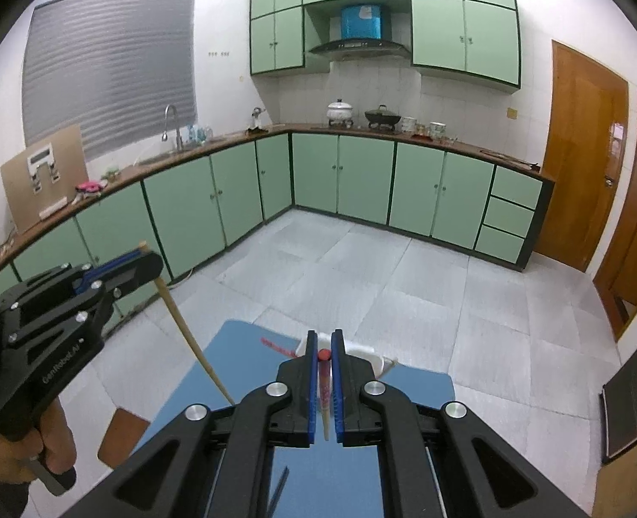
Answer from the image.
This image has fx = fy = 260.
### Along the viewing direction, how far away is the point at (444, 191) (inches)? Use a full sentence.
Along the camera's viewing axis, the point at (444, 191) is 67.4in out.

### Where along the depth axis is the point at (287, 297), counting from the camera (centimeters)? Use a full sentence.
The point at (287, 297) lies at roughly 149.8cm from the camera.

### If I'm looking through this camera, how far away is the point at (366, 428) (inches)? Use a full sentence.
In camera coordinates, the point at (366, 428) has a depth of 2.5in.

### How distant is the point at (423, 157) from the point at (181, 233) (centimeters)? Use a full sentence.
The direct distance between the point at (181, 233) and the point at (423, 157) works out to 172.4cm.

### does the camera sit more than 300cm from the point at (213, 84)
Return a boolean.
false

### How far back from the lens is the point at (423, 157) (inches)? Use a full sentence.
Relative to the camera, the point at (423, 157) sits at a depth of 66.1in.

